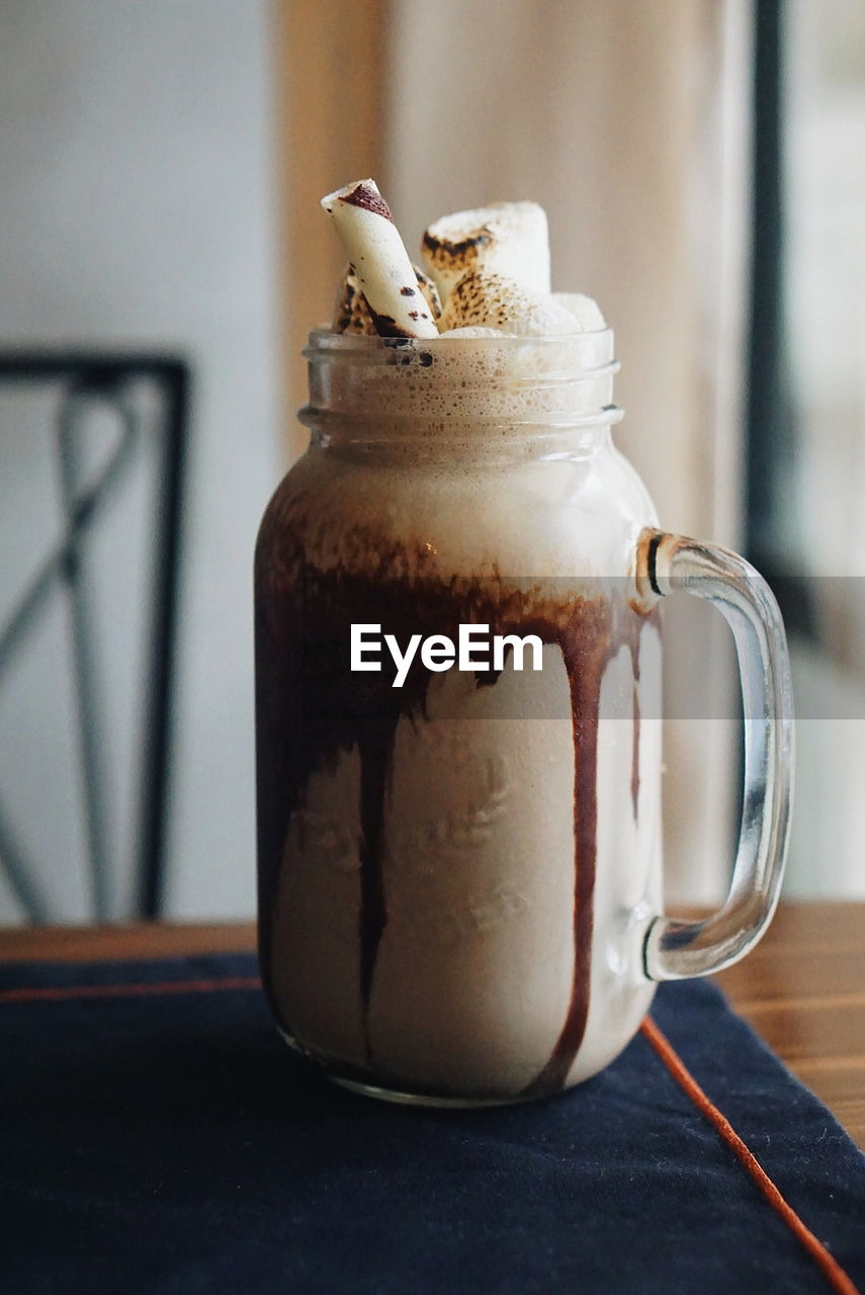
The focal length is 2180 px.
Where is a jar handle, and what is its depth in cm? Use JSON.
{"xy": [762, 752], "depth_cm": 41.3}
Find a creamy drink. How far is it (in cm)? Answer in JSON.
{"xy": [438, 744], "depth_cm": 39.5}
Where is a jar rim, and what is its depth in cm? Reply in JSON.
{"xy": [445, 340], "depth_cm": 39.2}
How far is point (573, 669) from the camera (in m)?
0.398
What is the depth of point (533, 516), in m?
0.393
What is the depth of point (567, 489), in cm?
40.0
